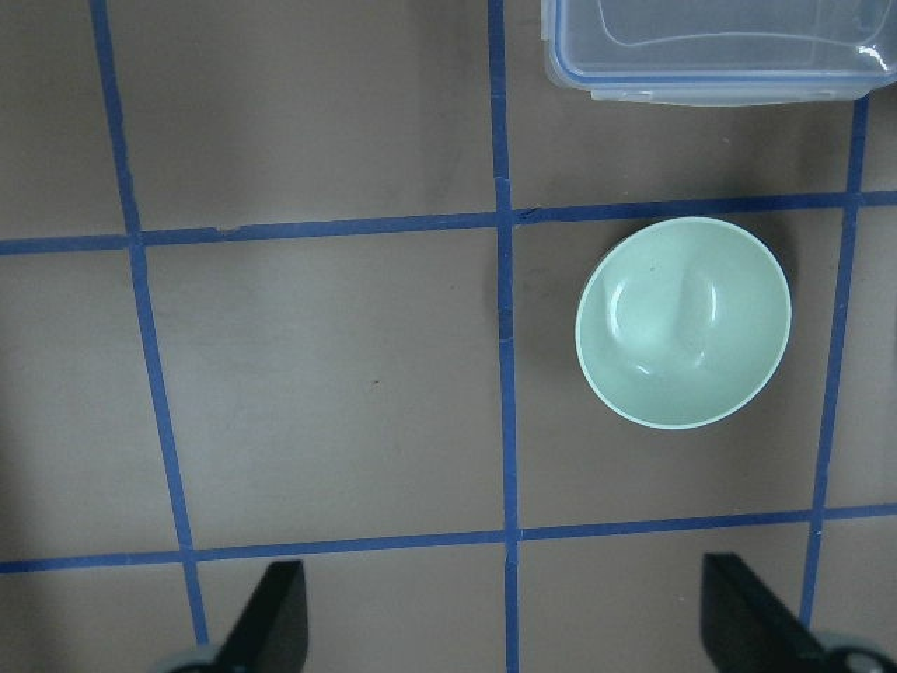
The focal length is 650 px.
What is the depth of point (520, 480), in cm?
48.7
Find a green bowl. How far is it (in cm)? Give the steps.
Position in the image: (683, 316)
Edge pixels: (683, 218), (683, 428)
Apparent size = 428 - 218 = 210 px
Real size ≈ 13.3 cm
Depth = focal length × real size / apparent size = 650 × 13.3 / 210 = 41.2 cm
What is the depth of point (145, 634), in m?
0.510
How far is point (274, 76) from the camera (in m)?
0.409
